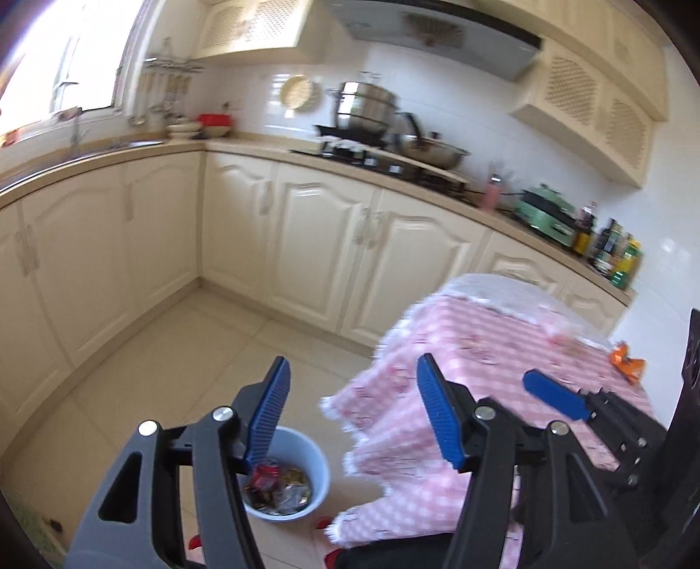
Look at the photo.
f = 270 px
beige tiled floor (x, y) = (184, 359)
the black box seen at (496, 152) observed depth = Not in this picture
